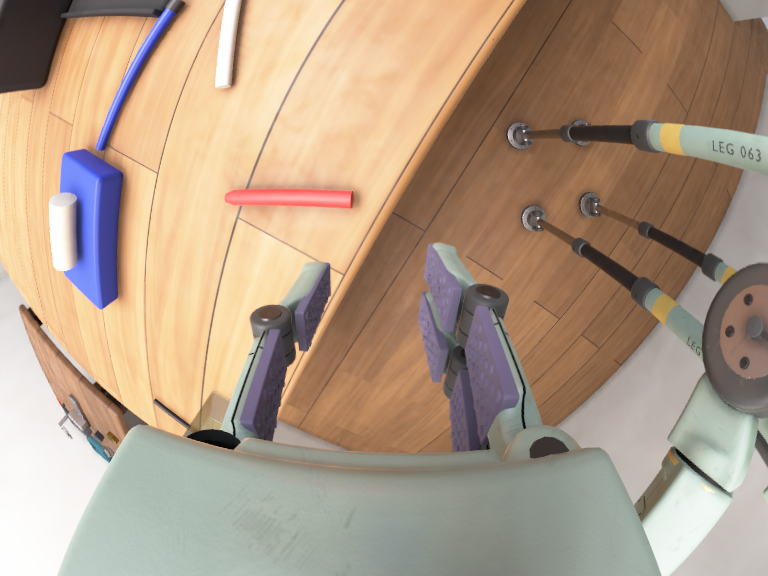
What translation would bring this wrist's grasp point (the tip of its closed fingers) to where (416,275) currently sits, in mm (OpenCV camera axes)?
(125, -52, 957)

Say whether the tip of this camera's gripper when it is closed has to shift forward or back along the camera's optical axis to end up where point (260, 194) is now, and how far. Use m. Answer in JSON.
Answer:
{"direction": "forward", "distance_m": 0.114}

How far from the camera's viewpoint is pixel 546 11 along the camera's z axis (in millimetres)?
579

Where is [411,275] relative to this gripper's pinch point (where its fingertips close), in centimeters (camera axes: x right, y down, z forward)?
(10.7, -5.2, 95.9)

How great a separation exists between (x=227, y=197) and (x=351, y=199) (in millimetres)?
125

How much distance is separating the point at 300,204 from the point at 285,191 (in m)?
0.019

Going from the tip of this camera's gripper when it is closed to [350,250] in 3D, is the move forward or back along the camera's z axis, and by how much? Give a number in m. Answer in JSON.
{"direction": "forward", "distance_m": 0.148}

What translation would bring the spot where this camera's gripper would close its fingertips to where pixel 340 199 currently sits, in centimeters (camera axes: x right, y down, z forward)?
(-3.4, -8.1, 11.1)

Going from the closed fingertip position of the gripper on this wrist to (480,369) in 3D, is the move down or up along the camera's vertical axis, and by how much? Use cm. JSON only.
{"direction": "down", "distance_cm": 1.7}

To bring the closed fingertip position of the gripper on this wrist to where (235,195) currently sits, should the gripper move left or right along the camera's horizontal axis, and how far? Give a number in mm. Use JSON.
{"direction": "left", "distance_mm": 139}

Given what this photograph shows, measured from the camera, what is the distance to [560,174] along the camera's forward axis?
2.817 ft

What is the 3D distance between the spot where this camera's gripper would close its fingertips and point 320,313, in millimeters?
26

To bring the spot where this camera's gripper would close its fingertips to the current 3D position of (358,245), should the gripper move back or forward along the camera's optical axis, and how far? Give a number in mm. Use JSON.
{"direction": "forward", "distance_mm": 145}

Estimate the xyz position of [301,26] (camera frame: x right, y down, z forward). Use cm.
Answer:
(-7.5, -23.8, 18.2)

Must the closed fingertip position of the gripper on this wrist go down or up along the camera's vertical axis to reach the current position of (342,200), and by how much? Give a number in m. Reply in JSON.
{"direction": "up", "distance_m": 0.080}

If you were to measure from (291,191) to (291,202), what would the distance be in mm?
10

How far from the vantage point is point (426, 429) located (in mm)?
1495

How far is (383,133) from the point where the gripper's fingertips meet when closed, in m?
0.168

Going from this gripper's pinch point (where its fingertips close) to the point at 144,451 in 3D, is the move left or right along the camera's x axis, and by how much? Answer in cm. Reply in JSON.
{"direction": "left", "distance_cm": 3.2}

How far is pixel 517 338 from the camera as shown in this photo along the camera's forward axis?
1176 mm
